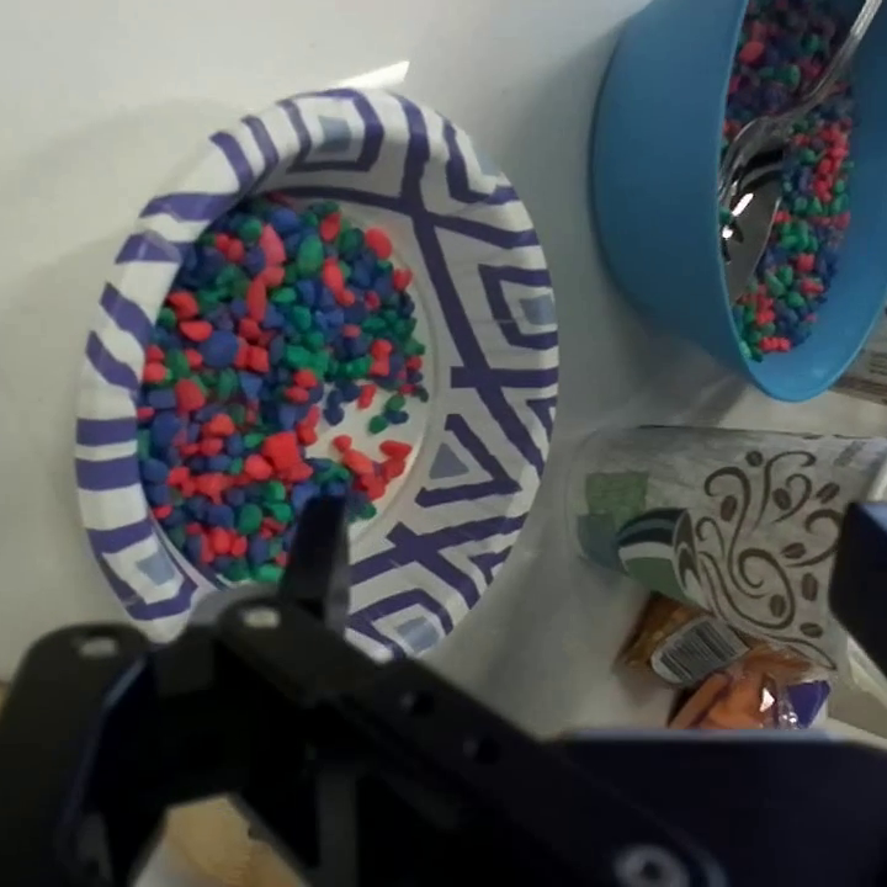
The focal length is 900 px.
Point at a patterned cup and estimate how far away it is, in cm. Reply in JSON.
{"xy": [706, 506], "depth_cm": 31.1}
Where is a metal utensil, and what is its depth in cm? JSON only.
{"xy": [761, 137], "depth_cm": 33.3}
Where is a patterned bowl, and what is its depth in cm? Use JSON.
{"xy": [345, 145], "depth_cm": 20.9}
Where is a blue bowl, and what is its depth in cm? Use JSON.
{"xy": [663, 90], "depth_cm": 28.1}
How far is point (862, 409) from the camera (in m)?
0.556
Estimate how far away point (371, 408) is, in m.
0.272
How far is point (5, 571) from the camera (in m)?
0.203
